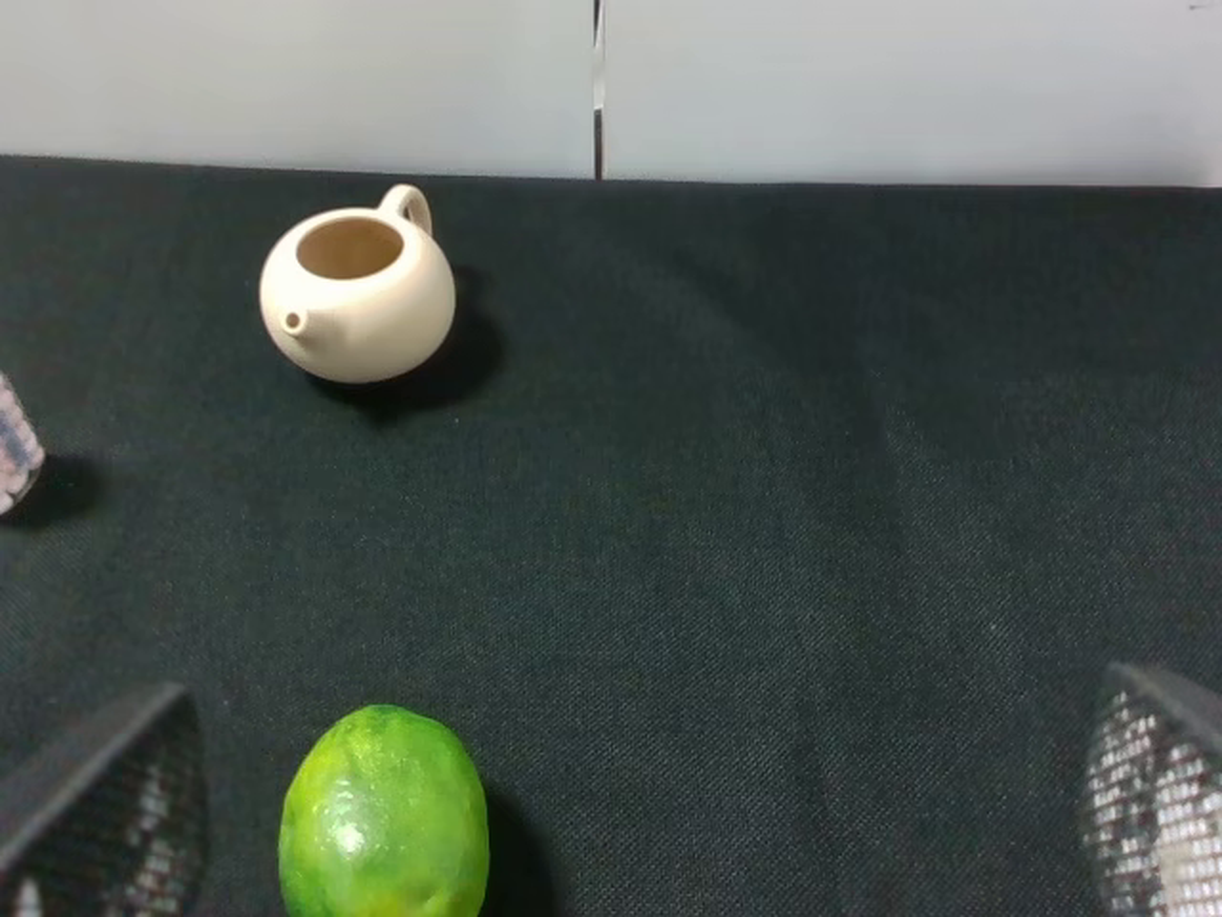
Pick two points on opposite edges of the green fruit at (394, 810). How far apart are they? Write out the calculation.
Real size ~ 6.1 cm
Edges: (281, 810), (485, 810)
Size in pixels = 485 - 281 = 204 px
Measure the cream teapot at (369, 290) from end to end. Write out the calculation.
Real size ~ 8.6 cm
Edges: (267, 329), (448, 261)
Size in pixels = sqrt((448 - 267)**2 + (329 - 261)**2) = 193 px
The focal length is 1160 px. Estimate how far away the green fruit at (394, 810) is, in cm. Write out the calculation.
Distance = focal length * real size / size in pixels = 1160 * 6.1 / 204 = 34.7 cm
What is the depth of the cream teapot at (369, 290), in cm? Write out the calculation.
Distance = focal length * real size / size in pixels = 1160 * 8.6 / 193 = 51.7 cm
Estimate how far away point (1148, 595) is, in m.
0.467
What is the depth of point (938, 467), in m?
0.512
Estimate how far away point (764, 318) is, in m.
0.579
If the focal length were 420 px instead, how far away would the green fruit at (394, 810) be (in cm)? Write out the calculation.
Distance = focal length * real size / size in pixels = 420 * 6.1 / 204 = 12.6 cm
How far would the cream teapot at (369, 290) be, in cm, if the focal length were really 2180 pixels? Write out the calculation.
Distance = focal length * real size / size in pixels = 2180 * 8.6 / 193 = 97.1 cm
